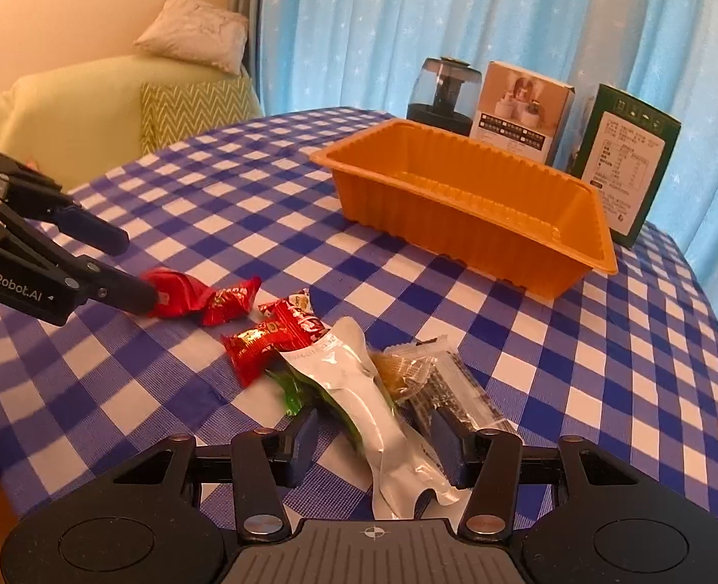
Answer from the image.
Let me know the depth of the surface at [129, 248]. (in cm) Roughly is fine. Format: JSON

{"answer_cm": 29}

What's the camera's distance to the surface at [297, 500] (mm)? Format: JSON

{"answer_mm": 152}

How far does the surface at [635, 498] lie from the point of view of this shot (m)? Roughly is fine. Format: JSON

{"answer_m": 0.05}

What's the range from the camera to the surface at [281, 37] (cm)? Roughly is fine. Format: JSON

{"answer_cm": 124}

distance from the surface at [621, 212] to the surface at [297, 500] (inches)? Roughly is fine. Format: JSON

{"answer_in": 21}

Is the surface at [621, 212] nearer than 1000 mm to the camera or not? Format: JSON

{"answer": true}

